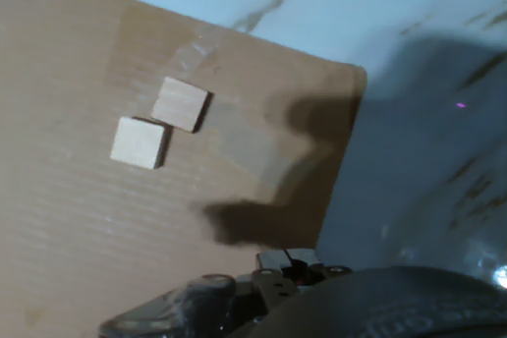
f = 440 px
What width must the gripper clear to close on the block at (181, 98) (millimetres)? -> Roughly 29 millimetres.
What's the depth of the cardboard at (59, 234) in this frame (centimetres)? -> 32.6 centimetres from the camera.
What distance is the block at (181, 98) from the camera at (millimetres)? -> Close to 296 millimetres.
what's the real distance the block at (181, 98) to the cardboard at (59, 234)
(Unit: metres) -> Roughly 0.135 metres in a straight line.
